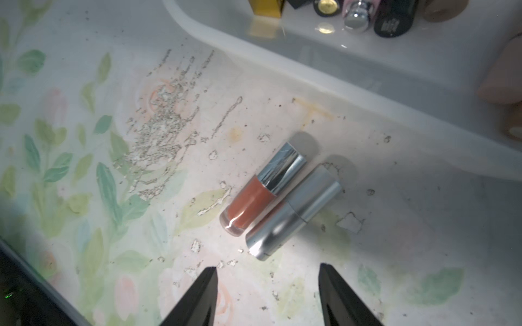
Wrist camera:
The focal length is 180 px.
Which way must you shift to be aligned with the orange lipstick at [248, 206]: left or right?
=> That's left.
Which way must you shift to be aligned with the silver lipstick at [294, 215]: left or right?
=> That's right.
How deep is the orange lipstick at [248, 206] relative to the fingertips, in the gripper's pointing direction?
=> 1.6in.
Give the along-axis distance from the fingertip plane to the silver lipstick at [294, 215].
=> 1.3in from the fingertips.
